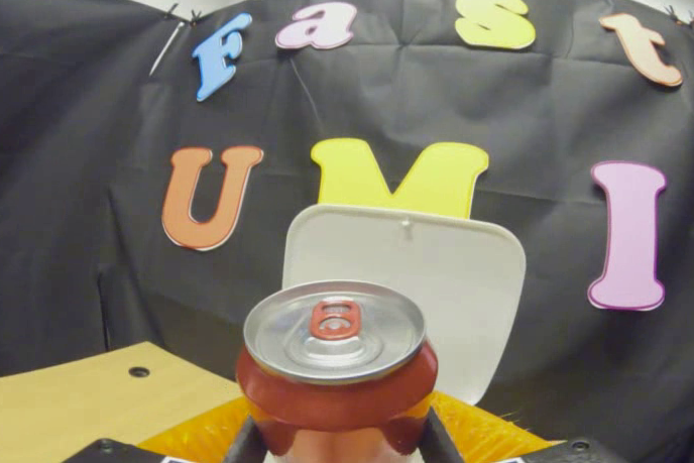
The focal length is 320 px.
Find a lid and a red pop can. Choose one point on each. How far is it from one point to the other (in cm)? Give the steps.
Lid: pixel (330, 331), depth: about 9.4 cm
Red pop can: pixel (335, 371), depth: about 7.9 cm
Offset in the image plane: about 0.9 cm
Depth offset = 9.4 - 7.9 = 1.5 cm
Distance = sqrt(offset in the image plane^2 + depth offset^2) = sqrt(0.9^2 + 1.5^2) = 1.7 cm
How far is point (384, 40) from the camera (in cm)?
62.8
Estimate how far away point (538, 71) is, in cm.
48.8
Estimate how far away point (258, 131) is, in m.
0.723
